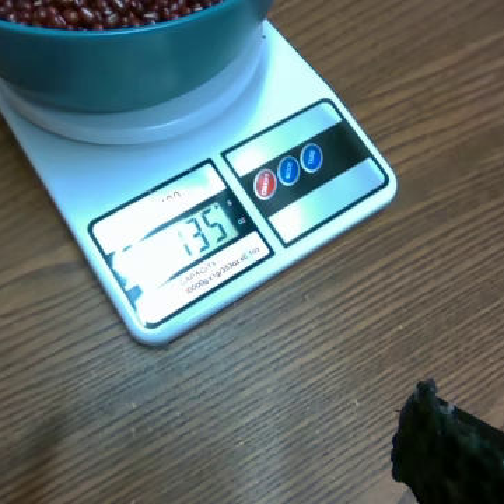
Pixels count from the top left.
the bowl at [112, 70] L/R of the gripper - Left
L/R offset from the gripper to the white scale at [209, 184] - Right by 0.9 cm
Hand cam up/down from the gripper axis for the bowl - Up
